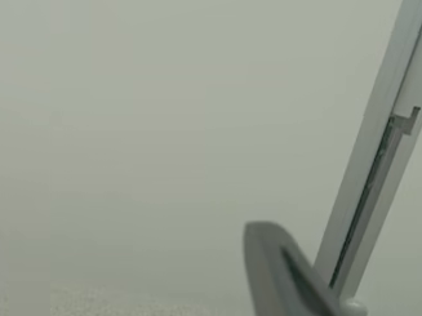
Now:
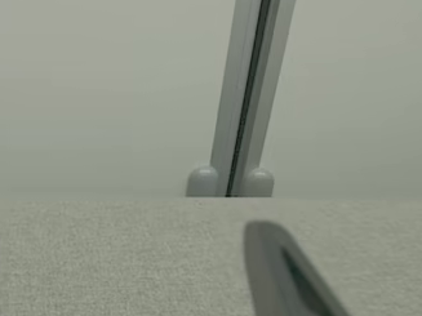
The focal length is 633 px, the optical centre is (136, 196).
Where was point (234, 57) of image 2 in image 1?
[344, 191]
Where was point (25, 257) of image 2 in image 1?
out of view
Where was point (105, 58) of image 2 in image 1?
[224, 174]
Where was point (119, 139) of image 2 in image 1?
[223, 249]
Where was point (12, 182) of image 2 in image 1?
[117, 272]
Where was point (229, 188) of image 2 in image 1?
out of view
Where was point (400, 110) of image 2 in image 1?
out of view
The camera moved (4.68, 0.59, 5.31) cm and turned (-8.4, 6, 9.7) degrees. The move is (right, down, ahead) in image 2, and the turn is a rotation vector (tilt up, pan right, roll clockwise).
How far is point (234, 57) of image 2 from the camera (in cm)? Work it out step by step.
Same point in image 1: (344, 191)
Lens distortion: small
With the camera's turn undone = (344, 191) rotated by (8.4, -6, -9.7) degrees = (264, 70)
Parallax in x = 264 - 234 = 30 px
Pixels from centre = 264 - 136 = 128 px
Depth = (focal length * move right - pixels from centre * move ahead) / parallax = (633 * 4.68 - 128 * 5.31) / 30 = (2962.44 - 679.68) / 30 = 2282.76 / 30 = 76.1 cm
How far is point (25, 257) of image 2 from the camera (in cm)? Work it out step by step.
Same point in image 1: out of view, so can't triangulate
Depth: about 37.7 cm
